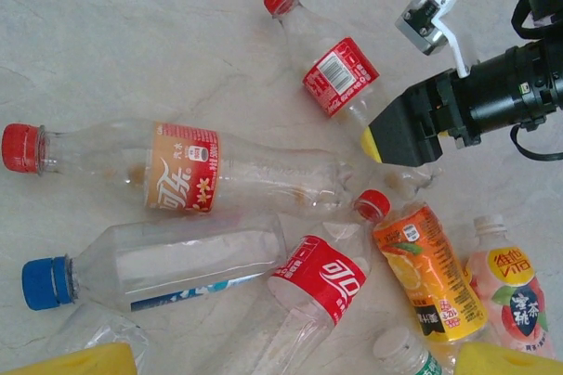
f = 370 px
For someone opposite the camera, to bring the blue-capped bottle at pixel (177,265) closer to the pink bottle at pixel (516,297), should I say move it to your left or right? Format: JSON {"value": "left"}
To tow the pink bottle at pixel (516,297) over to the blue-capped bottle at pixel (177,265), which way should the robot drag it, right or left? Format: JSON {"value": "left"}
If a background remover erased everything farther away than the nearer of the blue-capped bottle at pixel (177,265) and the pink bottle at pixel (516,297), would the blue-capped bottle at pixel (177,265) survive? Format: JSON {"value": "yes"}
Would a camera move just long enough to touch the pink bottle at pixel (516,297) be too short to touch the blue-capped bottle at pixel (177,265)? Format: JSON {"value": "no"}
